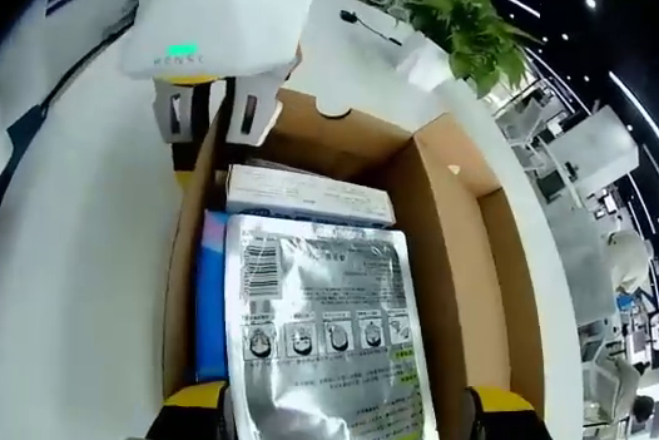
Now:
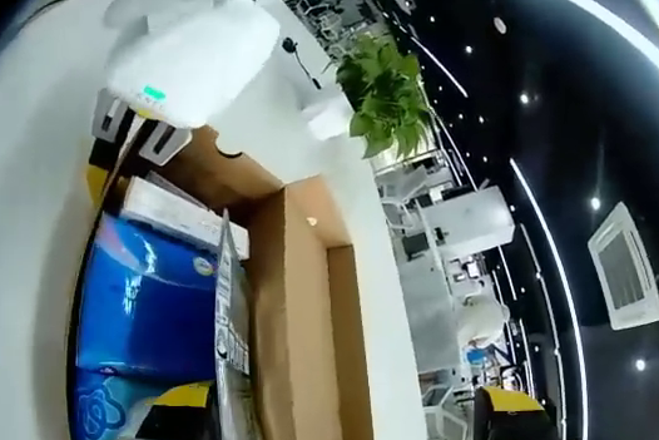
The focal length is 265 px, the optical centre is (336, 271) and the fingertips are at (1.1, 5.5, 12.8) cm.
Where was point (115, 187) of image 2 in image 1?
[214, 183]
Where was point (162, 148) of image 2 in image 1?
[250, 126]
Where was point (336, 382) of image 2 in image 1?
[507, 344]
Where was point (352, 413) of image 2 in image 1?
[524, 375]
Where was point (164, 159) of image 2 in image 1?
[259, 138]
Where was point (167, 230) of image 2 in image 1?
[288, 211]
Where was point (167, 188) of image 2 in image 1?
[275, 168]
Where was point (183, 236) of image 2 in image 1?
[310, 213]
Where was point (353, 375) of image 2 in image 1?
[524, 333]
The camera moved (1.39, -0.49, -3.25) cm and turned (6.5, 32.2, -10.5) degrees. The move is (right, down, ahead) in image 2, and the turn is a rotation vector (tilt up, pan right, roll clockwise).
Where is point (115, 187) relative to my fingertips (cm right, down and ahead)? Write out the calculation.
Same point in image 1: (214, 183)
Lens distortion: too large to triangulate
Estimated depth ≈ 13.3 cm
Right of the camera ≈ -15.8 cm
Down from the camera ≈ -6.0 cm
Offset = (right, down, depth) − fingertips = (-15.8, -6.0, 13.3) − (1.1, 5.5, 12.8) = (-16.9, -11.5, 0.5) cm
Between the fingers? no
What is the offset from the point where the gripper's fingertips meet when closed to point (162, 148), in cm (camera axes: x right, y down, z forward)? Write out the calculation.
Same point in image 1: (250, 126)
Lens distortion: too large to triangulate
Estimated depth ≈ 13.5 cm
Right of the camera ≈ -11.7 cm
Down from the camera ≈ -8.2 cm
Offset = (right, down, depth) − fingertips = (-11.7, -8.2, 13.5) − (1.1, 5.5, 12.8) = (-12.8, -13.7, 0.7) cm
Between the fingers? no
